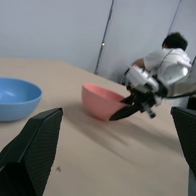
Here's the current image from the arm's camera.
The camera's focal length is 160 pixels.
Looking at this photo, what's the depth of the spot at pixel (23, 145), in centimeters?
Looks like 6.1 centimeters.
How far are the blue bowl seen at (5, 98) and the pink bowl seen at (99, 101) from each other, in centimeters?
~21.1 centimeters
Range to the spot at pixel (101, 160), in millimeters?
It's 276 millimeters away.
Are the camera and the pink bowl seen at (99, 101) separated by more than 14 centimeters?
yep
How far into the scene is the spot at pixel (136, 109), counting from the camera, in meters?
The camera is 0.351 meters from the spot at pixel (136, 109).
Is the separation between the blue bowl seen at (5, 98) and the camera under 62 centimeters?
yep
